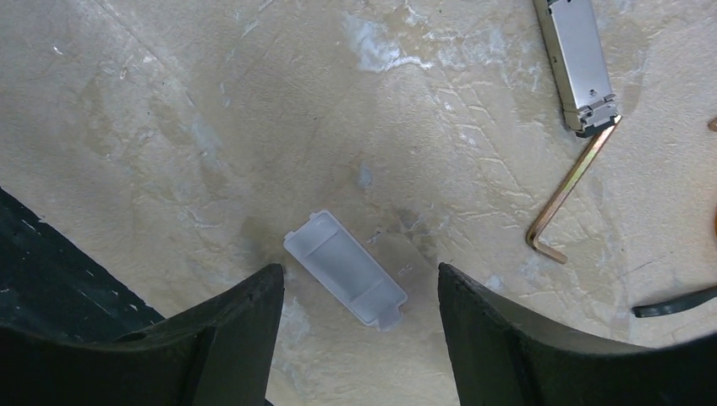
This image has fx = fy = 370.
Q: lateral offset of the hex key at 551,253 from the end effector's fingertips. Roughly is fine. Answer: right 8 centimetres
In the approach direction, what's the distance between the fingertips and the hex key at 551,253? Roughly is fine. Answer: 1 centimetre
